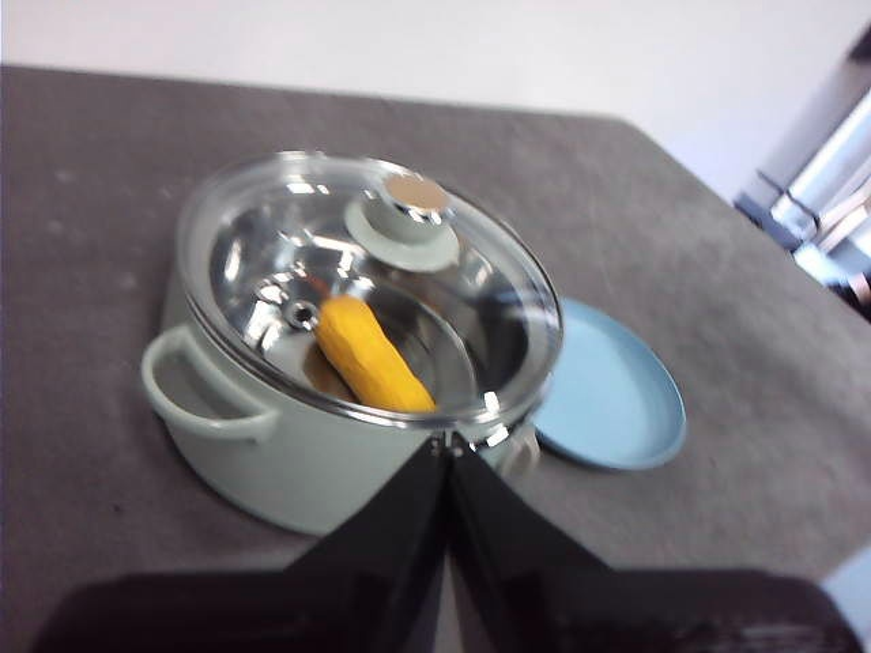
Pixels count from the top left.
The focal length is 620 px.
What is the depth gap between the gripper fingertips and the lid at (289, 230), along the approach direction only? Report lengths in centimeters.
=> About 30.4 cm, forward only.
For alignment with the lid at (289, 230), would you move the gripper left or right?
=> Hmm, left.
